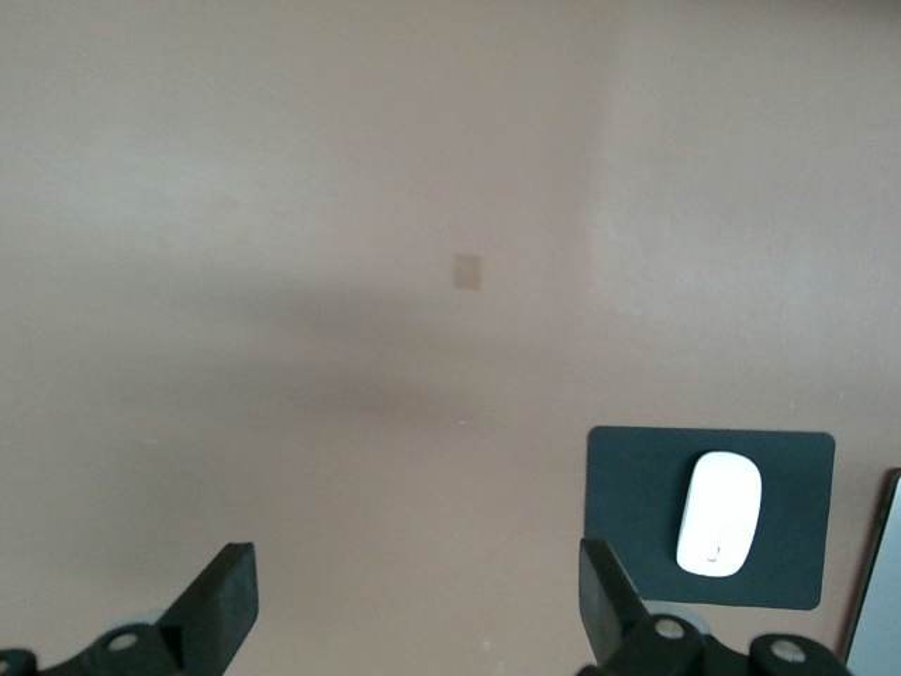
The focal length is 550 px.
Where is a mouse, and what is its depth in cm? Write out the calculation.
Location: (718, 514)
Edge pixels: (685, 507), (758, 522)
Apparent size = √((758 − 685)² + (522 − 507)²) = 75 px
Actual size ≈ 6.1 cm
Depth = focal length × actual size / apparent size = 550 × 6.1 / 75 = 44.7 cm
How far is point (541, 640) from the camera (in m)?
0.516
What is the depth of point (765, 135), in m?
0.427
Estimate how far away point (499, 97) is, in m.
0.444
